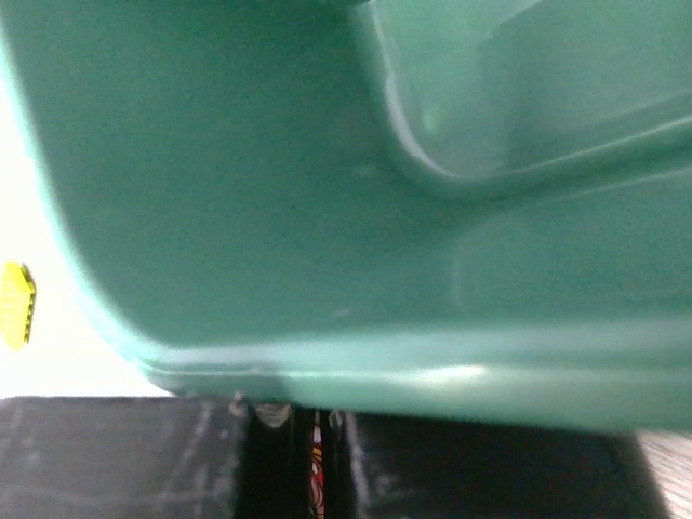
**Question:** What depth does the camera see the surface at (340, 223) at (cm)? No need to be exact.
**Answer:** 10 cm

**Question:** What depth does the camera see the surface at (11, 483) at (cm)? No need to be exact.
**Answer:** 3 cm

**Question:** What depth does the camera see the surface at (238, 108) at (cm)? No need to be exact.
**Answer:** 9 cm

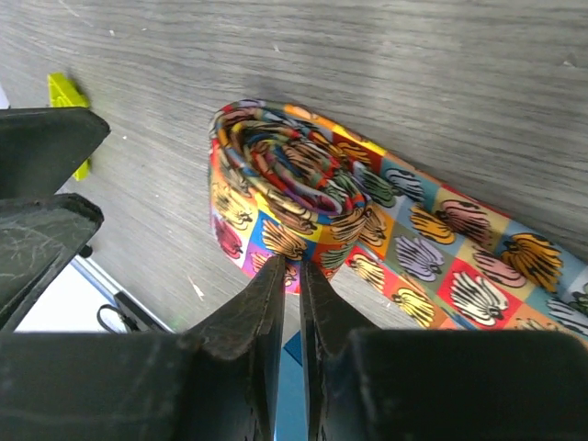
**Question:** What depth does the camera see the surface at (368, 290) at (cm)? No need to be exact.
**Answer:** 18 cm

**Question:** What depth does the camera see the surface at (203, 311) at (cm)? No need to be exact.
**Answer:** 33 cm

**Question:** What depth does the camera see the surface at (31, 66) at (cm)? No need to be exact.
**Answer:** 34 cm

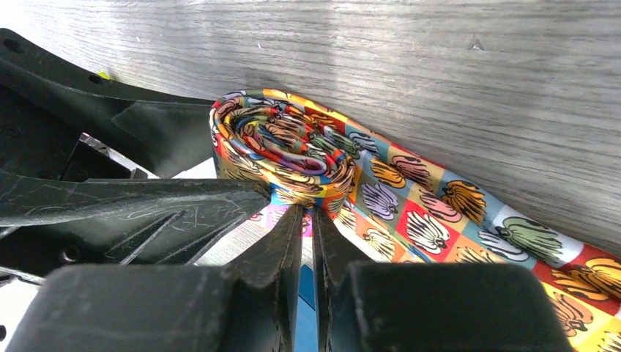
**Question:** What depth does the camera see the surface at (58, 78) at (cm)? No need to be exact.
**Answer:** 14 cm

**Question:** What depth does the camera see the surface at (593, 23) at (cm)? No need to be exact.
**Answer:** 7 cm

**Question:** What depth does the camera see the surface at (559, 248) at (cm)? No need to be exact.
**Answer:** 10 cm

